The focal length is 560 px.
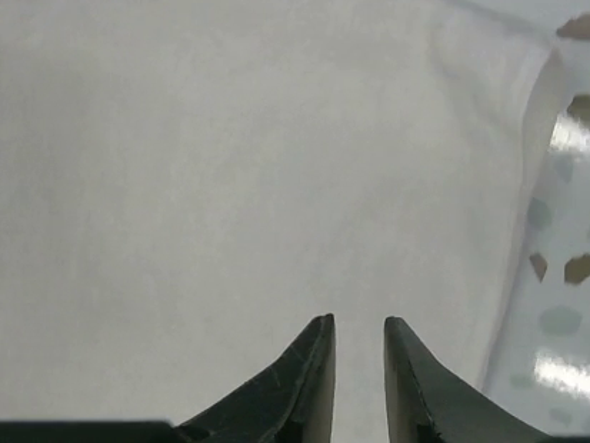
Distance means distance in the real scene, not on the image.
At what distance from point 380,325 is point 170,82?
17.0 cm

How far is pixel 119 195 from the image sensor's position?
12.95 inches

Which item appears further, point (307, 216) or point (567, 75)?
point (307, 216)

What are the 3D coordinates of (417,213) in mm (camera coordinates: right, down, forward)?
(61, -4, 274)

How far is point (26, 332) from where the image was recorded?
36.0 centimetres

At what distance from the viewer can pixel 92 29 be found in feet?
1.07

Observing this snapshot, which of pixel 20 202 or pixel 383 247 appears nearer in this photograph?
pixel 383 247

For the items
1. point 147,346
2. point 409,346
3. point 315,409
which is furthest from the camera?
point 147,346

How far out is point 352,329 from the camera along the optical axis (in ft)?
0.95

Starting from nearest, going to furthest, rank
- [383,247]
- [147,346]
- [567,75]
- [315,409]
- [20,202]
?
[315,409], [567,75], [383,247], [147,346], [20,202]

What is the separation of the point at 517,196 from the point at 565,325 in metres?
0.07

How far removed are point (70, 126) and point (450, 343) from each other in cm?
24.2

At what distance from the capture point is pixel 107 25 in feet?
1.06

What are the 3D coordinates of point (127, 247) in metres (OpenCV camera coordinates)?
(-0.093, 0.015, 0.328)

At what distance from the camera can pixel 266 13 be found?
29.2 centimetres

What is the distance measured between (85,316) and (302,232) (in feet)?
0.47

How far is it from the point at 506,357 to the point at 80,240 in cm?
24.5

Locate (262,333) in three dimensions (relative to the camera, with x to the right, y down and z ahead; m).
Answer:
(-0.017, 0.061, 0.304)

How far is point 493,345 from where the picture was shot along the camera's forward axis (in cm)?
26.7

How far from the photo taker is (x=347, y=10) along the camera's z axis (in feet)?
0.91

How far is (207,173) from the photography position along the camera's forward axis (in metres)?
0.31

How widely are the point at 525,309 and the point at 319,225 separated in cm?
11.1
